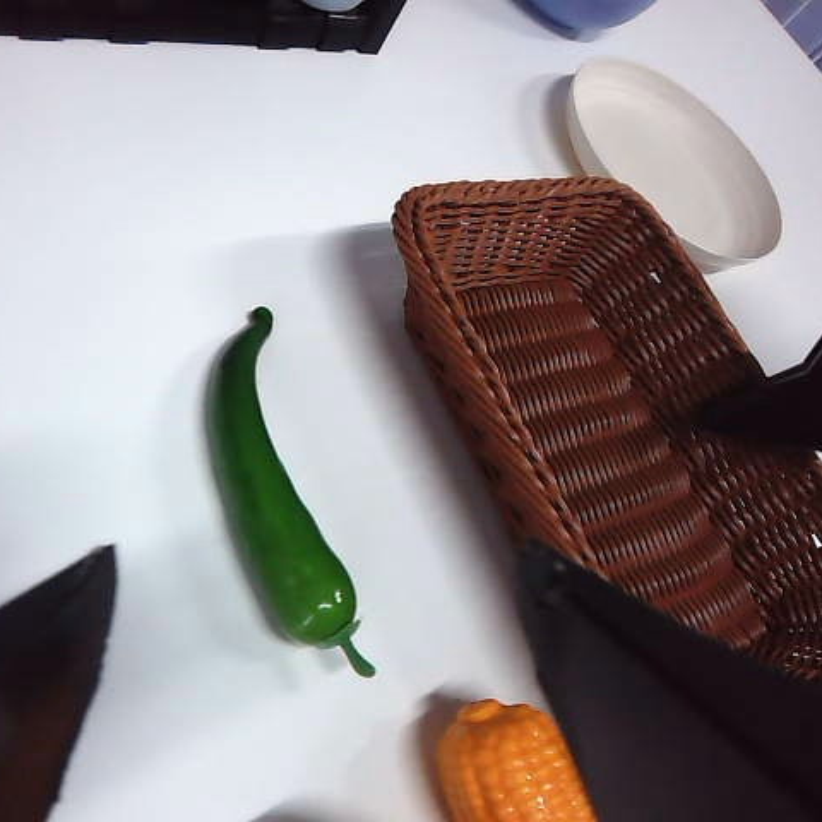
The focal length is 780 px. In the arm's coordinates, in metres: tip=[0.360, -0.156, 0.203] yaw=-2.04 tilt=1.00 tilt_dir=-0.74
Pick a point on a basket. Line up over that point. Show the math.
Basket: at (615, 430)
Where the gripper would land: (122, 757)
Gap right in the image ≈ 0.242 m
Gap up in the image ≈ 0.177 m
Image right, in the arm's axes = (cos(yaw), sin(yaw)) = (cos(-2.04), sin(-2.04)) = (-0.452, -0.892)
Image up, in the arm's axes = (-sin(yaw), cos(yaw)) = (0.892, -0.452)
Move = gap right × image right + gap up × image up = 0.242 × (-0.452, -0.892) + 0.177 × (0.892, -0.452) = (0.049, -0.296) m
Goal = tip + move = (0.360, -0.156) + (0.049, -0.296) = (0.409, -0.452) m
Length of the move = √(0.049² + (-0.296)²) = 0.300 m
Lined up before moving (within 0.02 m)? 0.300 ≥ 0.02, so no
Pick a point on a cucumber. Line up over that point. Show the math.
Cucumber: at (269, 488)
Where the gripper would land: (122, 757)
Gap right in the image ≈ 0.038 m
Gap up in the image ≈ 0.095 m
Image right, in the arm's axes = (cos(yaw), sin(yaw)) = (cos(-2.04), sin(-2.04)) = (-0.452, -0.892)
Image up, in the arm's axes = (-sin(yaw), cos(yaw)) = (0.892, -0.452)
Move = gap right × image right + gap up × image up = 0.038 × (-0.452, -0.892) + 0.095 × (0.892, -0.452) = (0.068, -0.077) m
Goal = tip + move = (0.360, -0.156) + (0.068, -0.077) = (0.428, -0.233) m
Length of the move = √(0.068² + (-0.077)²) = 0.103 m
Lined up before moving (within 0.02 m)? 0.103 ≥ 0.02, so no
